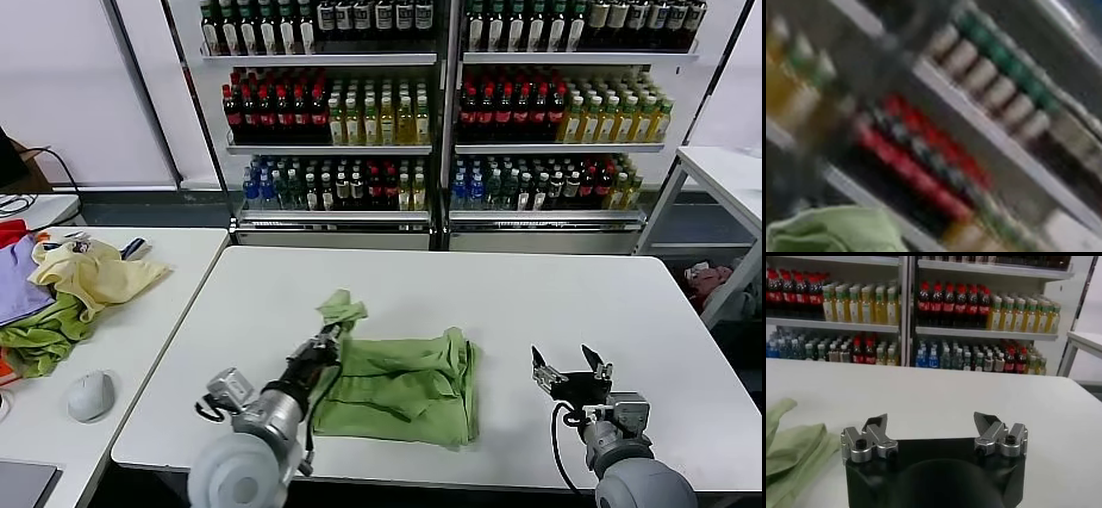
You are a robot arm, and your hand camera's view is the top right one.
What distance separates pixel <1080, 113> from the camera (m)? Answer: 1.66 meters
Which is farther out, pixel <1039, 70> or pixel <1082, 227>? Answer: Pixel <1082, 227>
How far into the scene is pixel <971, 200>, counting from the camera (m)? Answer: 1.62 meters
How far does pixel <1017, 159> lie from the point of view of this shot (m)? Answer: 1.59 meters
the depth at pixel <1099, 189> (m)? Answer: 1.77 meters
